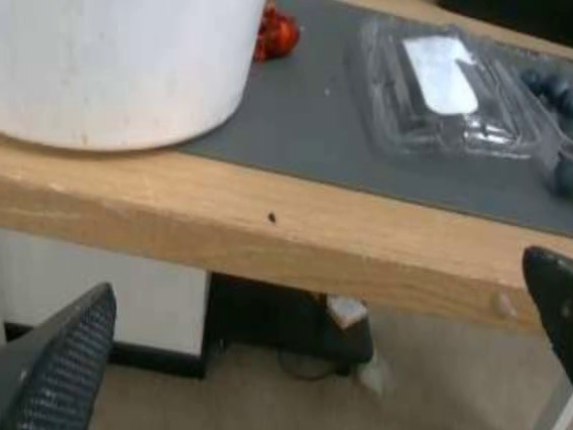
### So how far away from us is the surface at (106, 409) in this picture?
roughly 110.5cm

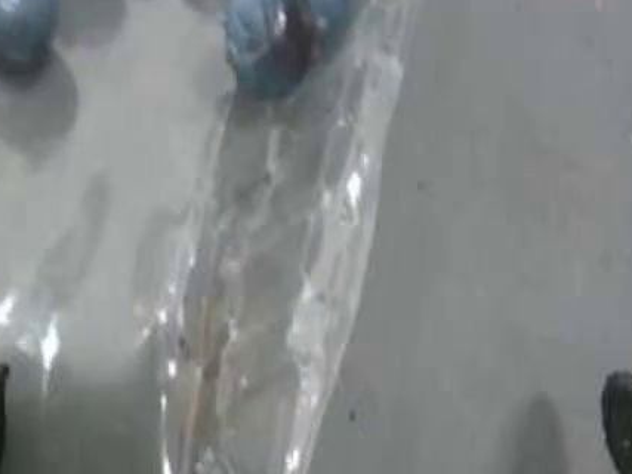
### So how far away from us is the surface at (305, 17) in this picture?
roughly 15.6cm

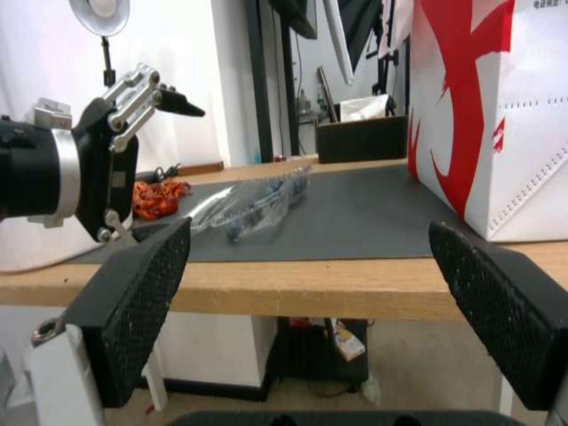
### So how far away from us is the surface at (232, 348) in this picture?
roughly 121.2cm

